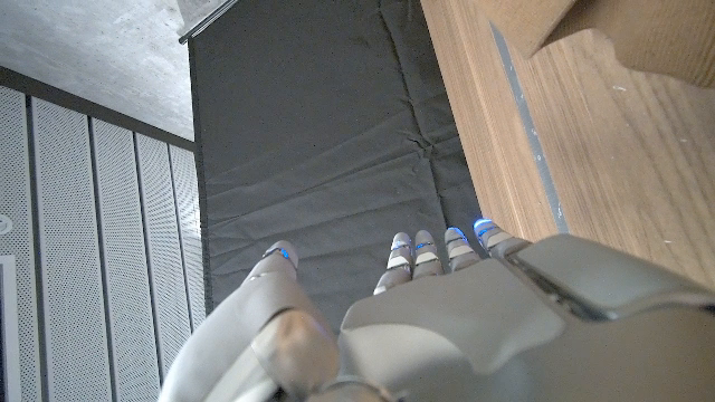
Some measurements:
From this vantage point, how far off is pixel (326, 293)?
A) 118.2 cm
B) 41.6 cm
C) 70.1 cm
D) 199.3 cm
C)
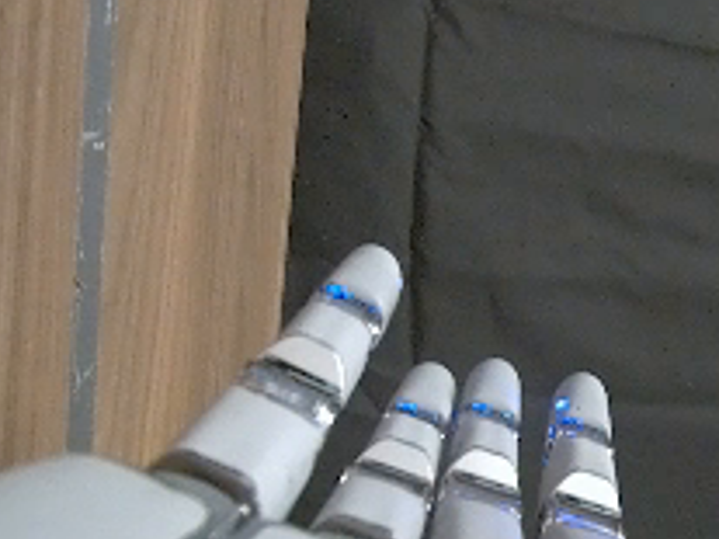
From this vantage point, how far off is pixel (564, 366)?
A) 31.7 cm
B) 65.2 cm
B)
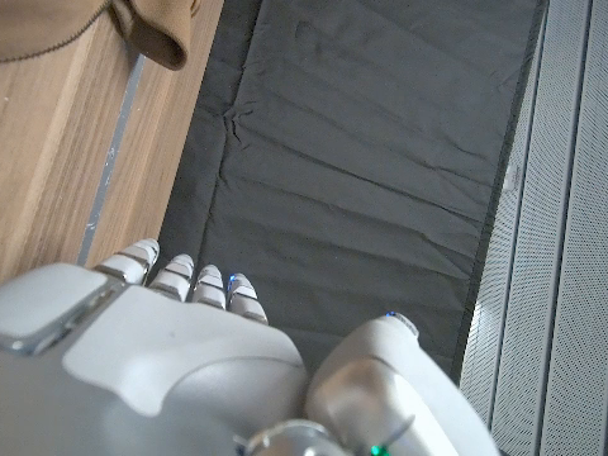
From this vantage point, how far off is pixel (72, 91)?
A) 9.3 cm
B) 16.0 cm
B)
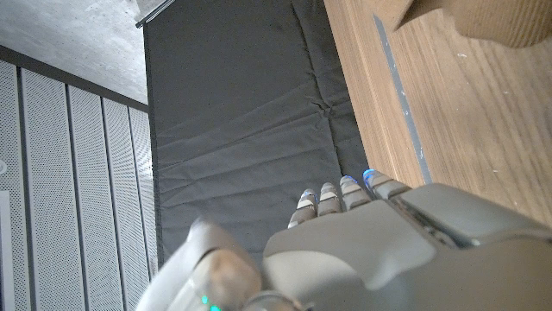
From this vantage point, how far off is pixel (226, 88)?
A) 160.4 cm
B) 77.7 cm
B)
